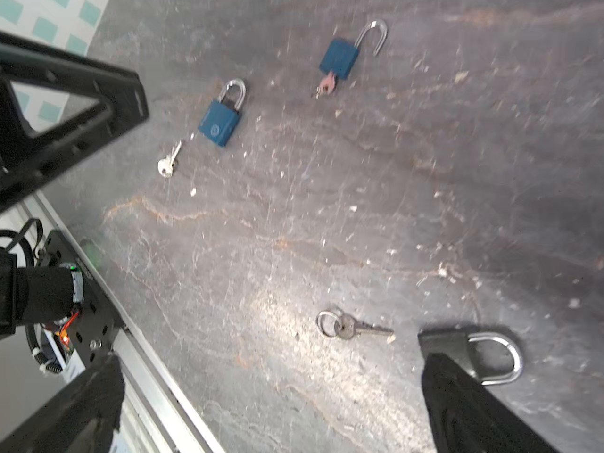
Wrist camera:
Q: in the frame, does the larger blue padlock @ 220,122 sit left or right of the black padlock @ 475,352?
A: left
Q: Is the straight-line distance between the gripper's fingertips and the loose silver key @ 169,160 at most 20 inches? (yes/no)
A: yes
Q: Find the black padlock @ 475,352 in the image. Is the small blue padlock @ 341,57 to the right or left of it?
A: left
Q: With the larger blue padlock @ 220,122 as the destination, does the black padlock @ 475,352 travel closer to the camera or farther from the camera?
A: farther
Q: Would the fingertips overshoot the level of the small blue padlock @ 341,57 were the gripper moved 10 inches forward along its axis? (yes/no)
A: yes
